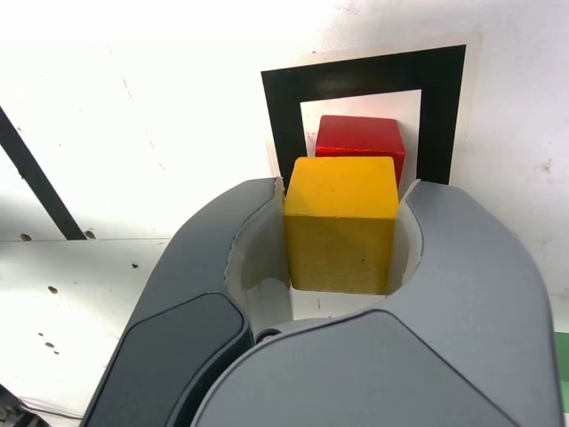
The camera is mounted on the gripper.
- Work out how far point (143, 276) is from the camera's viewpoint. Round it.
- 30 centimetres
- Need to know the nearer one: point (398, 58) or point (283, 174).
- point (398, 58)
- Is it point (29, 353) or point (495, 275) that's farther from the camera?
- point (29, 353)
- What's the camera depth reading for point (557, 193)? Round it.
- 19 centimetres
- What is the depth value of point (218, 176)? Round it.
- 22 centimetres
